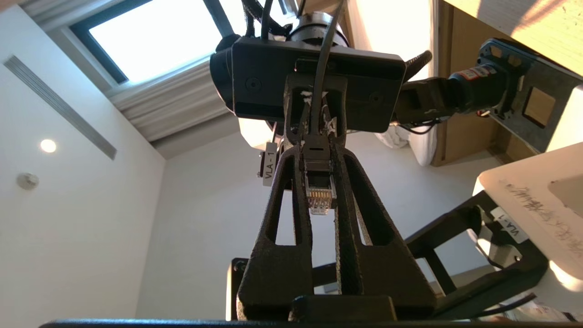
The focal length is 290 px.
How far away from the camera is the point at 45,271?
163.7 centimetres

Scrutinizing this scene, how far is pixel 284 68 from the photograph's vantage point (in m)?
0.176

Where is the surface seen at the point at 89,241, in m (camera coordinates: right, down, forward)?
(-1.339, 0.510, 1.945)

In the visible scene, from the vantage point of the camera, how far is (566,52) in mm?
357

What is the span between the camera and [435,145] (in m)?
1.769

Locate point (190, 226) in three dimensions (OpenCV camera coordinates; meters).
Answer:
(-0.826, 0.501, 2.391)

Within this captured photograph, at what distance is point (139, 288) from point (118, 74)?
5.967 feet

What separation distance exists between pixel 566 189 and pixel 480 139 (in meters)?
1.806

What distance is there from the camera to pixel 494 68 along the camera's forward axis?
1.784 feet

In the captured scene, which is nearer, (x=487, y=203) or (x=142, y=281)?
(x=487, y=203)

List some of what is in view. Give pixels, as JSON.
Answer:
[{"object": "bright window", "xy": [155, 31]}]

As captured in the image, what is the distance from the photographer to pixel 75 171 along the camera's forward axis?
2.012 metres

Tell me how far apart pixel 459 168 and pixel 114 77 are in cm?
287.7

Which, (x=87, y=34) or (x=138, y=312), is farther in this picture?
(x=87, y=34)

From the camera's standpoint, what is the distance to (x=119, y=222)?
2.230 meters

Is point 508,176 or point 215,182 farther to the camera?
point 215,182

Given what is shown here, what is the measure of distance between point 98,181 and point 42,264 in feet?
2.250

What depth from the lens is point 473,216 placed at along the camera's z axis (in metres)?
0.325
